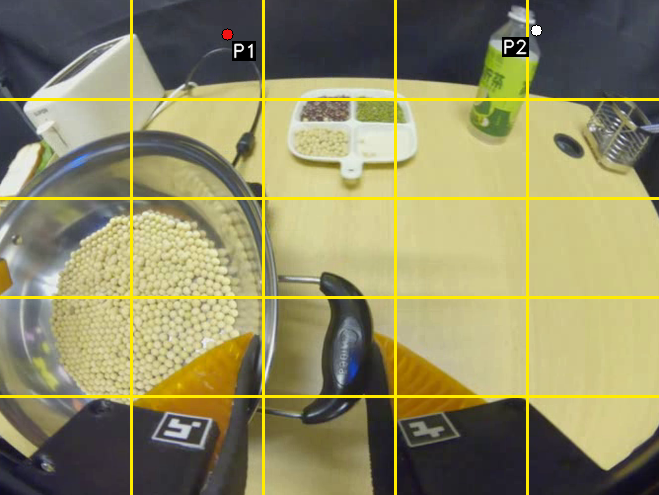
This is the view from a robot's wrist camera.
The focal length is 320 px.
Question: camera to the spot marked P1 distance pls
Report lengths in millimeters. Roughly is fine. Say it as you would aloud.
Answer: four hundred thirty-six millimetres

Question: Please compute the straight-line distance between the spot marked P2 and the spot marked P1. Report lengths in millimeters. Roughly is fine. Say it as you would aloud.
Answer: six hundred twenty-four millimetres

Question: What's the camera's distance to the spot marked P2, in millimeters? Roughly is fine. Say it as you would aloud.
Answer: three hundred seventy-nine millimetres

